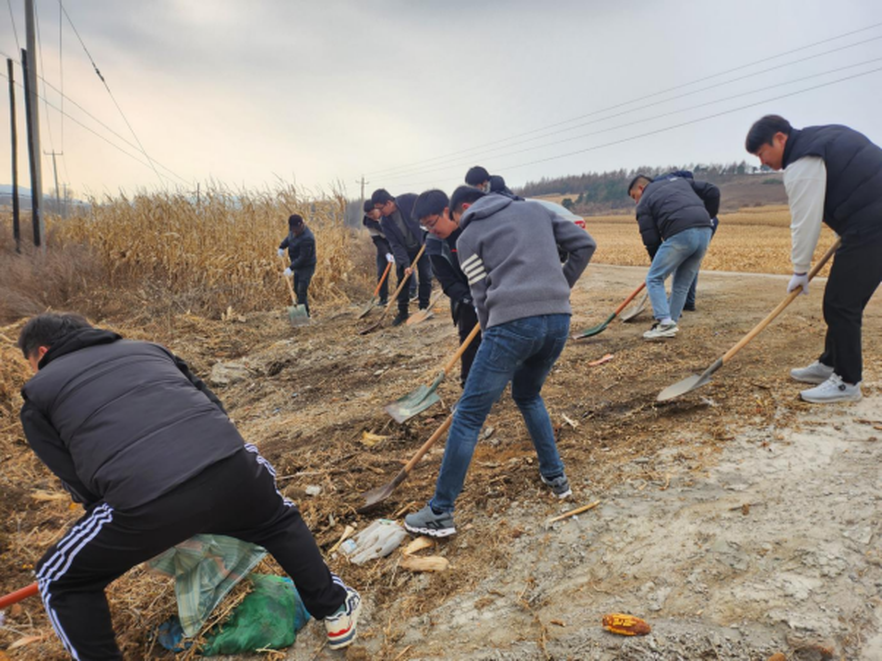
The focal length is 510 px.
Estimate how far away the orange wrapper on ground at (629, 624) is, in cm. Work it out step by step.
Opposite edges: (601, 620), (650, 629)
True size ≈ 17.5 cm
Apparent size = √((650 − 601)² + (629 − 620)²) = 50 px
Distance from the camera = focal length × true size ÷ apparent size = 510 × 17.5 ÷ 50 = 178.5 cm
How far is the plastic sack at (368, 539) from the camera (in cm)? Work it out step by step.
Opposite edges: (348, 560), (401, 524)
True size ≈ 32.5 cm
Apparent size = √((401 − 348)² + (560 − 524)²) = 64 px
Distance from the camera = focal length × true size ÷ apparent size = 510 × 32.5 ÷ 64 = 259.0 cm
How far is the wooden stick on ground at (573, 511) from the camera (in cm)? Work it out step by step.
Opposite edges: (547, 523), (600, 502)
True size ≈ 28.8 cm
Apparent size = √((600 − 547)² + (523 − 502)²) = 57 px
Distance from the camera = focal length × true size ÷ apparent size = 510 × 28.8 ÷ 57 = 257.7 cm
